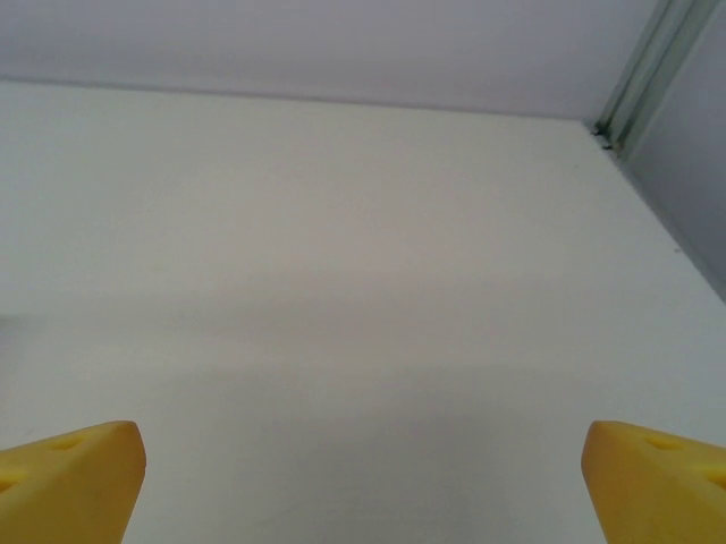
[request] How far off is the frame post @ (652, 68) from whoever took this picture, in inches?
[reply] 17 in.
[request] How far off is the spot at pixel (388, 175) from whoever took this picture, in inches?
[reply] 14 in.
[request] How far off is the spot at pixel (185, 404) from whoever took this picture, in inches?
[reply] 8 in.
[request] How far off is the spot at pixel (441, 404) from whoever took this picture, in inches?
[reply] 8 in.
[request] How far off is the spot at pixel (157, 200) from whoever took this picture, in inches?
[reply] 12 in.
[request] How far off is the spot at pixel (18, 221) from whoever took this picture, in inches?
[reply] 11 in.
